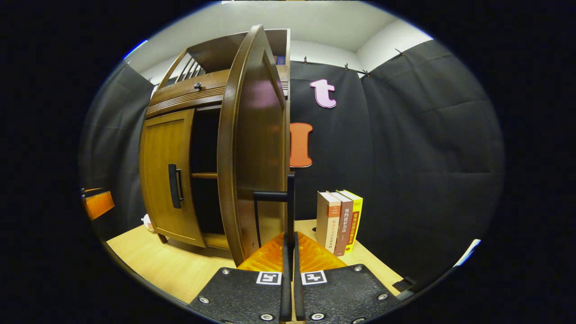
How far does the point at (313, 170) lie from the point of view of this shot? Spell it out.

Eighty-seven centimetres

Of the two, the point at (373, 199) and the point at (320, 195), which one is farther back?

The point at (373, 199)

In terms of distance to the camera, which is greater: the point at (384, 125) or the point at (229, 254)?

The point at (384, 125)

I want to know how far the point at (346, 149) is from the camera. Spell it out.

Eighty-seven centimetres

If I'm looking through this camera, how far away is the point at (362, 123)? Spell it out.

Eighty-seven centimetres

